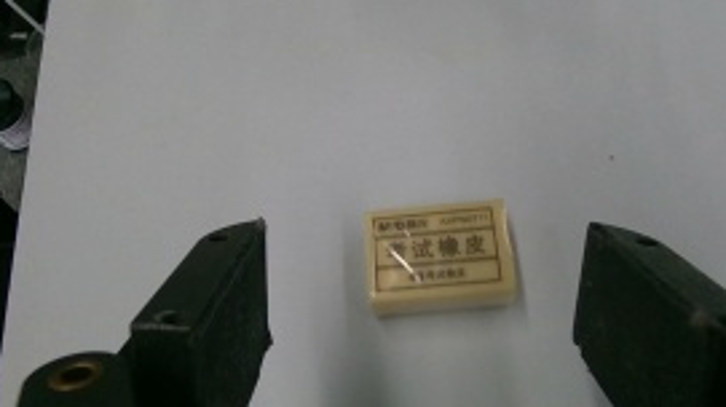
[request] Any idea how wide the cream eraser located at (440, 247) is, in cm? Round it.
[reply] Something like 3cm.
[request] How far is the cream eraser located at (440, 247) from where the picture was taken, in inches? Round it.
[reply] Depth: 5in.
